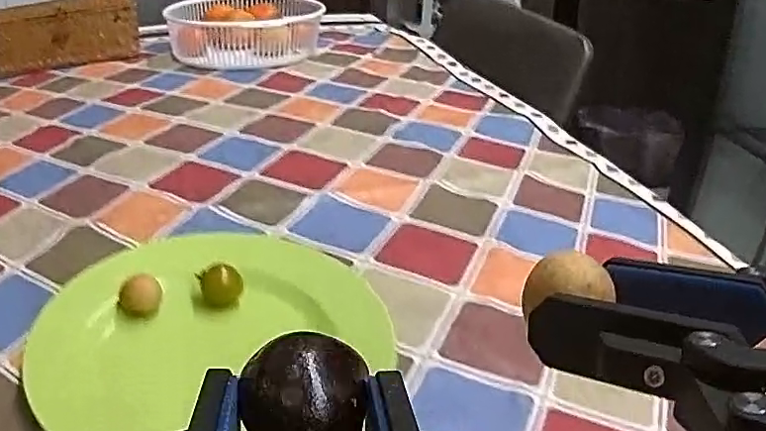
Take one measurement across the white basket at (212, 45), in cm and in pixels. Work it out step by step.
Actual span ≈ 23.1 cm
Edges: (168, 34), (318, 28)
Span in the image = √((318 − 168)² + (34 − 28)²) = 150 px
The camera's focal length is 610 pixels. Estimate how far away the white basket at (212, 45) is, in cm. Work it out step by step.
Distance = focal length × actual span ÷ span in the image = 610 × 23.1 ÷ 150 = 93.9 cm
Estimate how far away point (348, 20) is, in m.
1.193
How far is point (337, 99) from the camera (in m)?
0.766
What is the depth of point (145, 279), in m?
0.384
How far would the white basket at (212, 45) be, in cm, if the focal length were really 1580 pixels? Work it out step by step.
Distance = focal length × actual span ÷ span in the image = 1580 × 23.1 ÷ 150 = 243.3 cm
